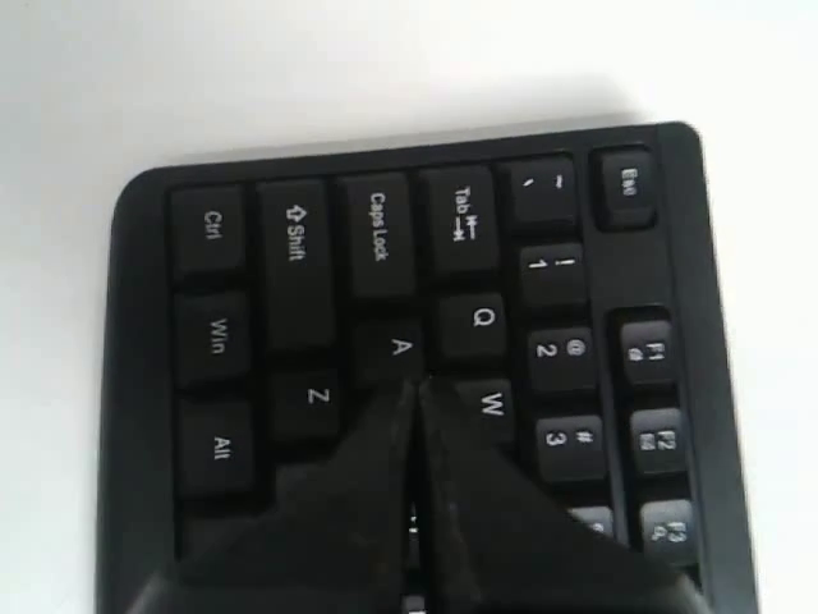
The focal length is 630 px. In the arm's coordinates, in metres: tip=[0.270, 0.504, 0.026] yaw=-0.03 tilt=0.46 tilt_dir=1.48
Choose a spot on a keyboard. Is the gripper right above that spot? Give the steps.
Keyboard: pixel (534, 271)
Where the gripper would land: (407, 432)
Gap right in the picture ~ 0.027 m
Gap up in the picture ~ 0.038 m
Picture right, in the arm's axes = (cos(yaw), sin(yaw)) = (cos(-0.03), sin(-0.03)) = (1.000, -0.030)
Picture up, in the arm's axes = (-sin(yaw), cos(yaw)) = (0.030, 1.000)
Move = gap right * picture right + gap up * picture up = 0.027 * (1.000, -0.030) + 0.038 * (0.030, 1.000) = (0.028, 0.037) m
New position = tip + move = (0.270, 0.504) + (0.028, 0.037) = (0.298, 0.541) m
Distance to move = sqrt(0.028**2 + 0.037**2) = 0.046 m
Lined up (within 0.02 m)? 0.046 >= 0.02, so no
